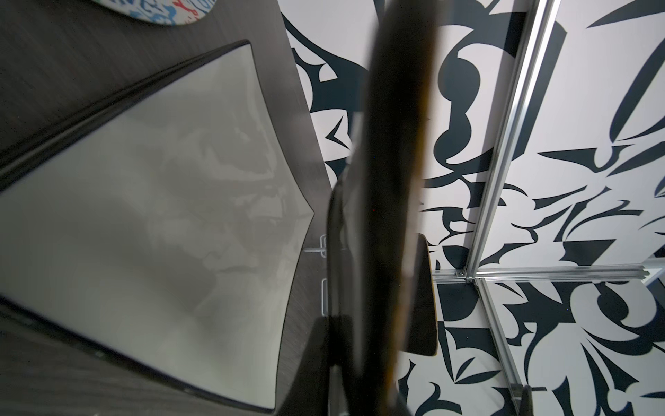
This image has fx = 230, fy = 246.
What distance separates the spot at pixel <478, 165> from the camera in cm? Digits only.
57.3
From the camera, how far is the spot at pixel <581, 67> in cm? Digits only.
41.4
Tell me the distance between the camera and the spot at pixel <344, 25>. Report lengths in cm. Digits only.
40.7
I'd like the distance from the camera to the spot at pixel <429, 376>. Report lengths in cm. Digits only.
69.9
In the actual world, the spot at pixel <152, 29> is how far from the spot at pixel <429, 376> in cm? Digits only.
90.2
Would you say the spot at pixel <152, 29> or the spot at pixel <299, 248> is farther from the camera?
spot at pixel <299, 248>
